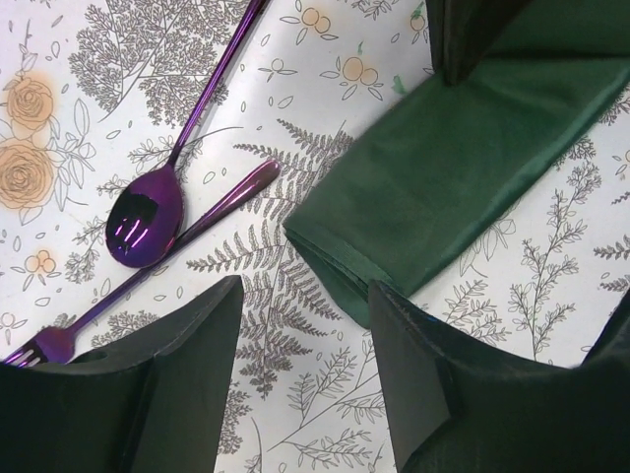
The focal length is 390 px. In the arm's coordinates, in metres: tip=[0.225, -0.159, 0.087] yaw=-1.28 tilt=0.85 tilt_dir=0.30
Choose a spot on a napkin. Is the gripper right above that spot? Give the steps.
Napkin: at (445, 163)
Spot straight below the gripper: (306, 268)
Offset right in the picture ≈ 0.067 m
Offset up in the picture ≈ 0.054 m
Picture right, in the arm's axes = (cos(yaw), sin(yaw)) = (cos(-1.28), sin(-1.28)) = (0.287, -0.958)
Picture up, in the arm's axes = (-sin(yaw), cos(yaw)) = (0.958, 0.287)
Move = offset right × picture right + offset up × picture up = 0.067 × (0.287, -0.958) + 0.054 × (0.958, 0.287) = (0.071, -0.049) m
New position = tip + move = (0.225, -0.159) + (0.071, -0.049) = (0.296, -0.208) m
Distance to move = √(0.071² + (-0.049)²) = 0.086 m
Lined up (within 0.02 m)? 0.086 ≥ 0.02, so no
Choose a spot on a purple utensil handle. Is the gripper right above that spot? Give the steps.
Purple utensil handle: at (268, 171)
Spot straight below the gripper: (306, 268)
Offset right in the picture ≈ -0.021 m
Offset up in the picture ≈ 0.054 m
Picture right, in the arm's axes = (cos(yaw), sin(yaw)) = (cos(-1.28), sin(-1.28)) = (0.287, -0.958)
Picture up, in the arm's axes = (-sin(yaw), cos(yaw)) = (0.958, 0.287)
Move = offset right × picture right + offset up × picture up = -0.021 × (0.287, -0.958) + 0.054 × (0.958, 0.287) = (0.046, 0.036) m
New position = tip + move = (0.225, -0.159) + (0.046, 0.036) = (0.271, -0.123) m
Distance to move = √(0.046² + 0.036²) = 0.058 m
Lined up (within 0.02 m)? 0.058 ≥ 0.02, so no
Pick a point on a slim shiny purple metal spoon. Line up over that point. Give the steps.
Slim shiny purple metal spoon: at (145, 219)
Spot straight below the gripper: (306, 268)
Offset right in the picture ≈ -0.083 m
Offset up in the picture ≈ 0.027 m
Picture right, in the arm's axes = (cos(yaw), sin(yaw)) = (cos(-1.28), sin(-1.28)) = (0.287, -0.958)
Picture up, in the arm's axes = (-sin(yaw), cos(yaw)) = (0.958, 0.287)
Move = offset right × picture right + offset up × picture up = -0.083 × (0.287, -0.958) + 0.027 × (0.958, 0.287) = (0.002, 0.087) m
New position = tip + move = (0.225, -0.159) + (0.002, 0.087) = (0.227, -0.072) m
Distance to move = √(0.002² + 0.087²) = 0.087 m
Lined up before moving (within 0.02 m)? 0.087 ≥ 0.02, so no
